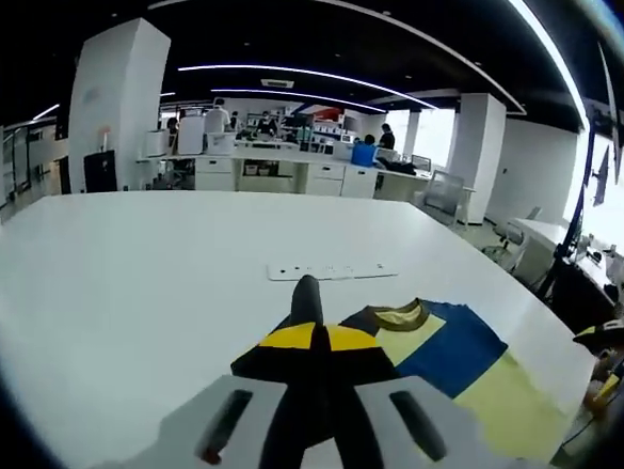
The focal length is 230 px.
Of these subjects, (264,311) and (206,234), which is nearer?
(264,311)

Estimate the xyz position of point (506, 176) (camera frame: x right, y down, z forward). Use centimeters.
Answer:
(417.0, -122.9, 339.9)

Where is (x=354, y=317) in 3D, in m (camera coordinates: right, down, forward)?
(0.071, 0.140, 0.359)

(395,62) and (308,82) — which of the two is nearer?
(395,62)

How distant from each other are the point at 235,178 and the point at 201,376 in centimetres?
213.4

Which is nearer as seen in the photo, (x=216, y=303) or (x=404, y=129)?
(x=216, y=303)

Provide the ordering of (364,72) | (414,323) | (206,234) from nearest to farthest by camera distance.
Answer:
1. (414,323)
2. (206,234)
3. (364,72)

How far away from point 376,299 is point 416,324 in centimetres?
9.5

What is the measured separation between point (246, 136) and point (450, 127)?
4739 mm

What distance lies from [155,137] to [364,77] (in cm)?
441.8

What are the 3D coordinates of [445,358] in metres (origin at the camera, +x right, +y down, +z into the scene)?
(0.207, 0.195, 0.270)

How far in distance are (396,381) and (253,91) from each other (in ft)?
20.80

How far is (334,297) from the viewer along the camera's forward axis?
407 mm

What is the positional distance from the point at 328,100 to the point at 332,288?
6.14 m

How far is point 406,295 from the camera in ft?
1.40

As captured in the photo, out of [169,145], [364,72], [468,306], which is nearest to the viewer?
[468,306]

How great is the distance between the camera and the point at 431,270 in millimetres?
522

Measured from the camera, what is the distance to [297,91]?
16.678 ft

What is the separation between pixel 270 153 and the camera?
2.46m

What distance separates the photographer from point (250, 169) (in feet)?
13.58

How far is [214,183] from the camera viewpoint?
193.6 cm

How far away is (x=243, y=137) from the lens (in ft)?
13.93

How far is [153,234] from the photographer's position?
51.9cm
